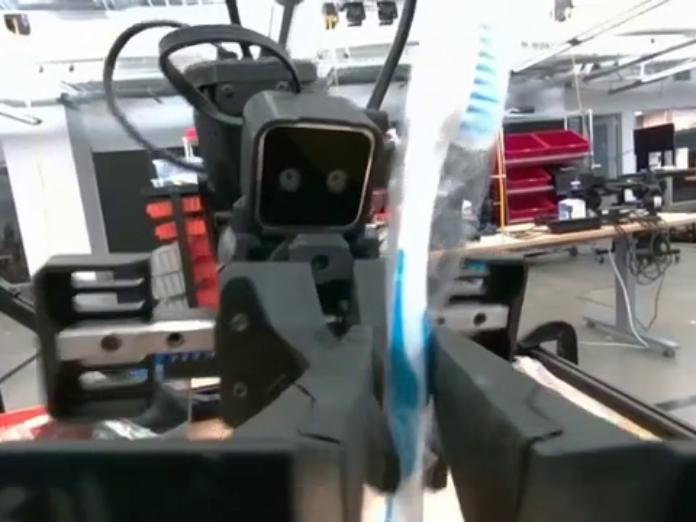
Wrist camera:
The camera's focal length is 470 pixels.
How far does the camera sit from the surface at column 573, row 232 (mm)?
About 2372 mm from the camera.
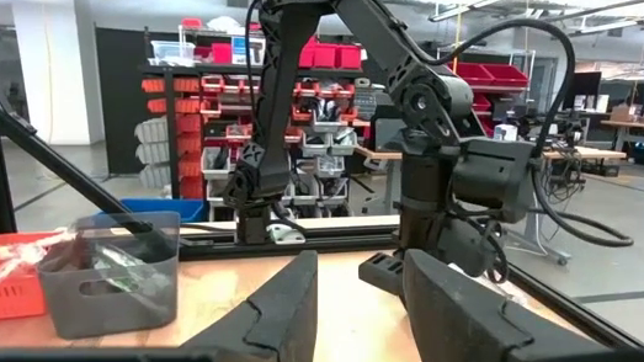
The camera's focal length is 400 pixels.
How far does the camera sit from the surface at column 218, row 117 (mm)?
About 2265 mm from the camera.
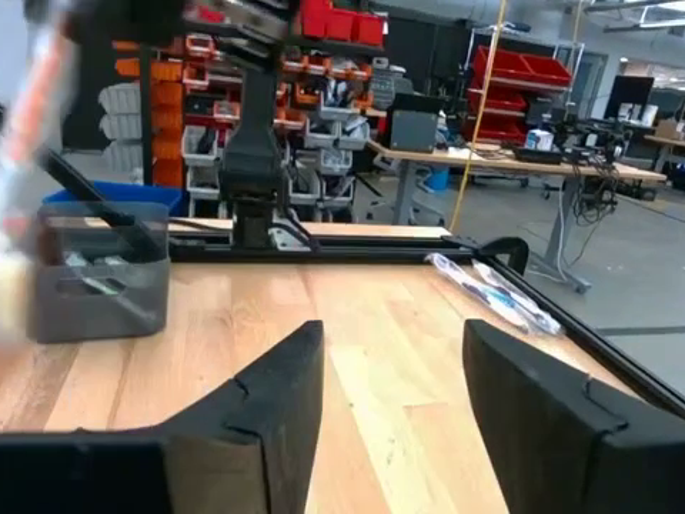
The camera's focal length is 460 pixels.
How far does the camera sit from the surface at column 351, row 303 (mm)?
About 561 mm from the camera.
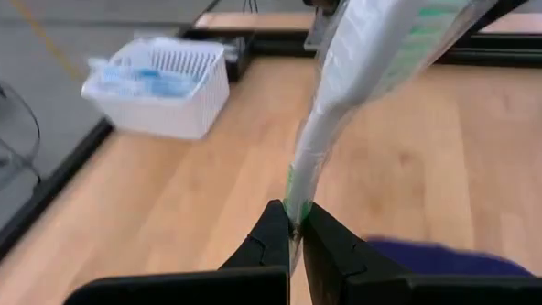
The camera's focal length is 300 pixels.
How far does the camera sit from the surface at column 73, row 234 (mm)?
About 378 mm from the camera.
